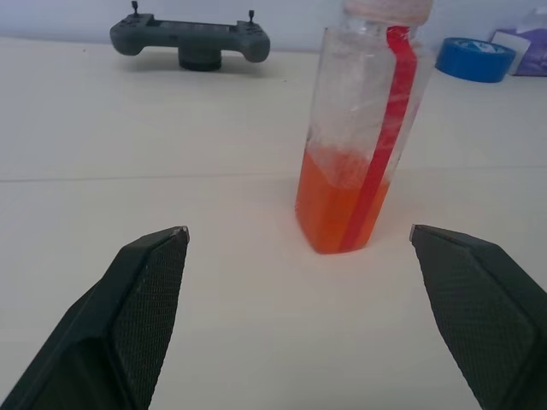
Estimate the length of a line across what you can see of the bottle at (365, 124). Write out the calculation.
Real span ≈ 5.7 cm
Edges: (311, 115), (408, 132)
Span in pixels = √((408 - 311)² + (132 - 115)²) = 98 px
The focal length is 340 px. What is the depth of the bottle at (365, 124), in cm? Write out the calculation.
Distance from the camera = focal length × real span / span in pixels = 340 × 5.7 / 98 = 19.8 cm
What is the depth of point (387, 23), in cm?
15.7
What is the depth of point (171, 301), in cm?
8.7
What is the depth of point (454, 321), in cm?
8.0
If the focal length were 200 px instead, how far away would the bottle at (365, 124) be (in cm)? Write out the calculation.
Distance from the camera = focal length × real span / span in pixels = 200 × 5.7 / 98 = 11.6 cm
